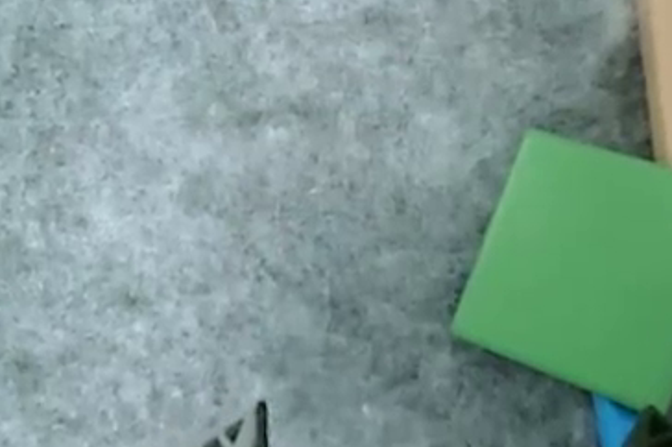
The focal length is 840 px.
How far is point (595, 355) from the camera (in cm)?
12.6
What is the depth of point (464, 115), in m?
0.138
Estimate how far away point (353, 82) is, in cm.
13.9
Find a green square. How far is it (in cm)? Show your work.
Position in the image: (604, 268)
Edges: (555, 376), (643, 159)
Span in the image = √((643 − 555)² + (376 − 159)²) = 234 px
Actual span ≈ 3.5 cm
Depth = focal length × actual span / span in the image = 840 × 3.5 / 234 = 12.6 cm
